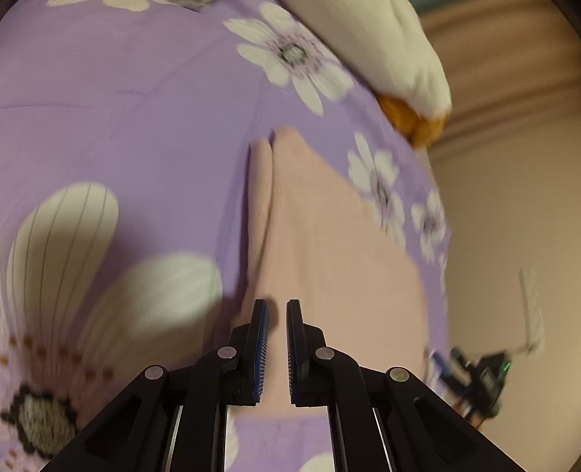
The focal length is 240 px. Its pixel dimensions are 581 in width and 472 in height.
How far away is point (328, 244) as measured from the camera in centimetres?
22.5

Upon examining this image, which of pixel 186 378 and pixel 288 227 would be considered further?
pixel 288 227

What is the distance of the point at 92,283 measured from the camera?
0.087 meters

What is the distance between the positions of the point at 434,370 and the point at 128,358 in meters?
0.644

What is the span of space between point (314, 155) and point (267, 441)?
0.266m

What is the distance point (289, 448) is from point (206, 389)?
0.453 feet

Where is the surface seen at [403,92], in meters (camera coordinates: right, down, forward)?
(0.229, -0.292, 0.388)

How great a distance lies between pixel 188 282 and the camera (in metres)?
0.127

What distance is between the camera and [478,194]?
1.079 m

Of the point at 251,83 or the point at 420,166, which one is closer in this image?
the point at 251,83

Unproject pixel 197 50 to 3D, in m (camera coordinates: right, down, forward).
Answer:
(-0.096, -0.199, 0.185)

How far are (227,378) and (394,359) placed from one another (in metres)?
0.275

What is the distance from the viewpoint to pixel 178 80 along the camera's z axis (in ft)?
0.524

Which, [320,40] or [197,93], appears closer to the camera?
[197,93]

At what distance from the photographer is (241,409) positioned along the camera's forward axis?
0.388ft

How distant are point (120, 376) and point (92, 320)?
31 mm

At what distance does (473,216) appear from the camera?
106.1 centimetres

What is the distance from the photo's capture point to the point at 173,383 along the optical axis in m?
0.063

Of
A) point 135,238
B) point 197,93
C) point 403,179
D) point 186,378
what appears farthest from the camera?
point 403,179

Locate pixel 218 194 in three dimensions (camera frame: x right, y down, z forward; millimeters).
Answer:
(-50, -29, 161)

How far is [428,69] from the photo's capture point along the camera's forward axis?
33.2 cm

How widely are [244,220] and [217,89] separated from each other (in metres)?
0.134

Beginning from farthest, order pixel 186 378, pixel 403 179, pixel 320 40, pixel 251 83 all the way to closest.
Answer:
pixel 403 179
pixel 320 40
pixel 251 83
pixel 186 378
